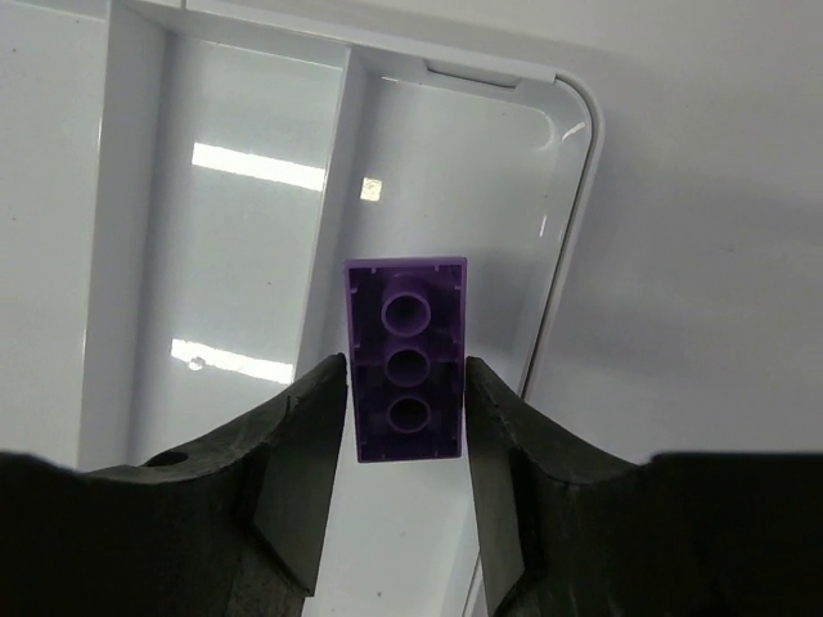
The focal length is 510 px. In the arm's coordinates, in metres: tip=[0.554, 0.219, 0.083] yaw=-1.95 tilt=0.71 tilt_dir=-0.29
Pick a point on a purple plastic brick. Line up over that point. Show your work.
Purple plastic brick: at (406, 302)
Where the gripper would land: (403, 368)
Gap right in the image ≈ 0.002 m
Gap up in the image ≈ 0.020 m
Image right, in the arm's axes = (cos(yaw), sin(yaw)) = (cos(-1.95), sin(-1.95)) = (-0.370, -0.929)
Image up, in the arm's axes = (-sin(yaw), cos(yaw)) = (0.929, -0.370)
Move = gap right · image right + gap up · image up = 0.002 · (-0.370, -0.929) + 0.020 · (0.929, -0.370) = (0.018, -0.009) m
Goal = tip + move = (0.554, 0.219) + (0.018, -0.009) = (0.572, 0.210) m
Length of the move = √(0.018² + (-0.009)²) = 0.02012 m
Lined up before moving (within 0.02 m)? 0.02012 ≥ 0.02, so no
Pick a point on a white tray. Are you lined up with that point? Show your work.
White tray: at (175, 289)
Where the gripper would land: (403, 368)
Gap right in the image ≈ -0.104 m
Gap up in the image ≈ 0.015 m
Image right, in the arm's axes = (cos(yaw), sin(yaw)) = (cos(-1.95), sin(-1.95)) = (-0.370, -0.929)
Image up, in the arm's axes = (-sin(yaw), cos(yaw)) = (0.929, -0.370)
Move = gap right · image right + gap up · image up = -0.104 · (-0.370, -0.929) + 0.015 · (0.929, -0.370) = (0.052, 0.091) m
Goal = tip + move = (0.554, 0.219) + (0.052, 0.091) = (0.606, 0.310) m
Length of the move = √(0.052² + 0.091²) = 0.105 m
Lined up (within 0.02 m)? 0.105 ≥ 0.02, so no
